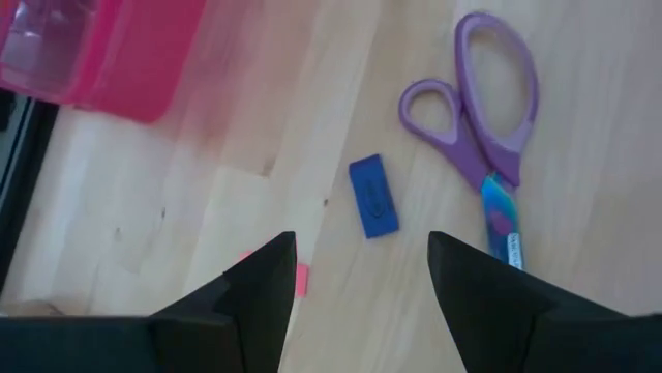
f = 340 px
**Work out how far pixel (x=242, y=248) is from the camera's viewpoint. Answer in meters.**
0.235 m

**Work out how far pixel (x=571, y=104) is from the camera's viewpoint. Answer in meters.**
0.178 m

**Work out how far pixel (x=462, y=44) is from the camera's viewpoint. Answer in meters.**
0.192 m

**Work out how far pixel (x=109, y=188) is from the camera's viewpoint. Answer in meters.**
0.288 m

**Work out how far pixel (x=267, y=217) is from the camera's viewpoint. Answer in meters.**
0.232 m

**Work out how far pixel (x=136, y=86) is from the camera's viewpoint. Answer in meters.**
0.192 m

**How far into the scene is pixel (x=251, y=172), counting from the camera (meters)?**
0.241 m

